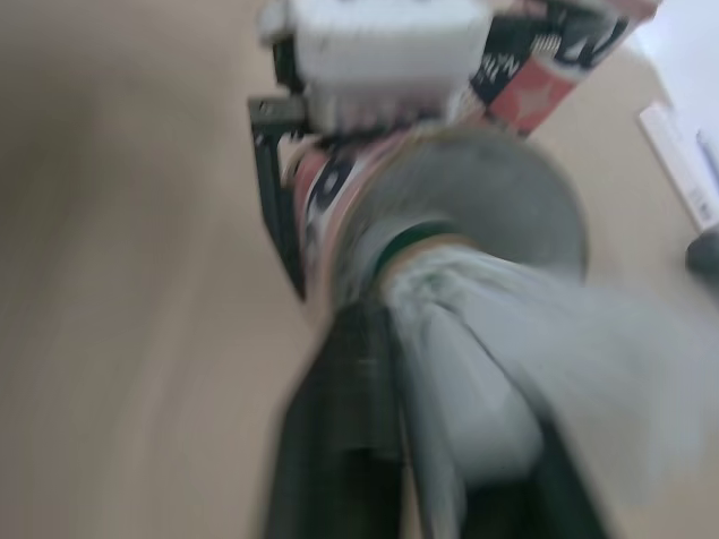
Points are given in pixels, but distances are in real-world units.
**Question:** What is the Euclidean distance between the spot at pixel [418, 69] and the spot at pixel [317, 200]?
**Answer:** 4.3 cm

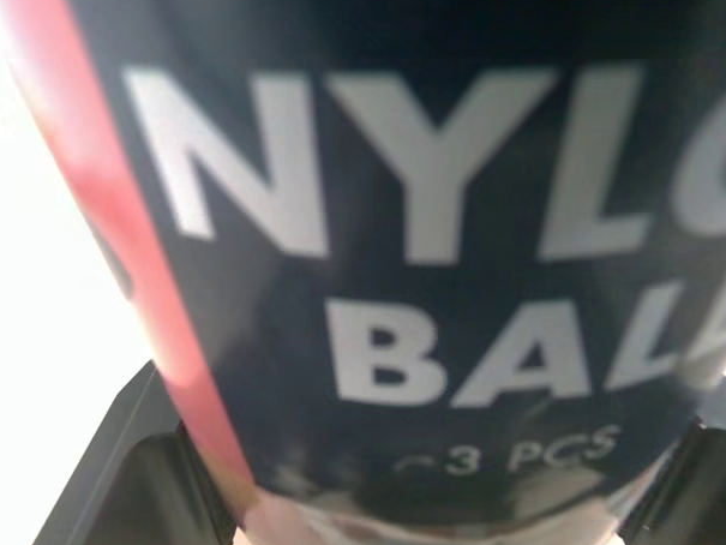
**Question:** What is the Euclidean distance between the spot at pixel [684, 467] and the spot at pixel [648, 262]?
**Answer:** 3.3 cm

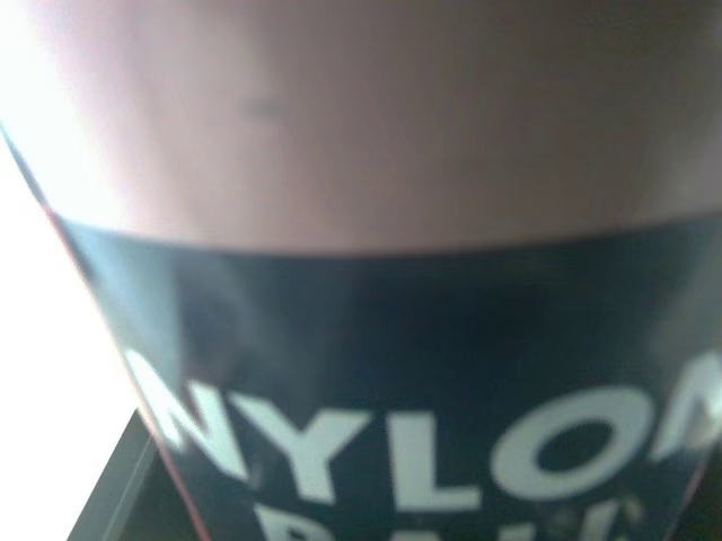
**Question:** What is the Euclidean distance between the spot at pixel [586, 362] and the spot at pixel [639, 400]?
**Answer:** 1.4 cm

